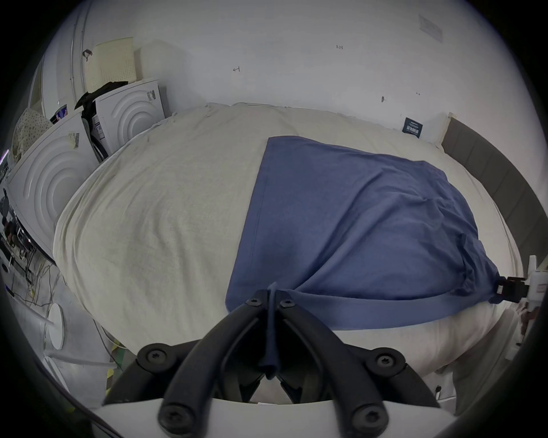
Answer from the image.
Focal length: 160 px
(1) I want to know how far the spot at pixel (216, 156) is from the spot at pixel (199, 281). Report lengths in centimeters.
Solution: Close to 28.7 centimeters.
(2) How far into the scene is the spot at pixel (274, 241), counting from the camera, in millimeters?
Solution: Around 206 millimeters.
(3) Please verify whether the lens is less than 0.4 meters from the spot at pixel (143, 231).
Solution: Yes
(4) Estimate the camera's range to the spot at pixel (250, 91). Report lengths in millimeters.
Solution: Roughly 861 millimeters from the viewpoint.
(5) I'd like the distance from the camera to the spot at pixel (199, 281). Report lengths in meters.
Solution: I'd estimate 0.169 meters.
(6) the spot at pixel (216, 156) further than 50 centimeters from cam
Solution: No
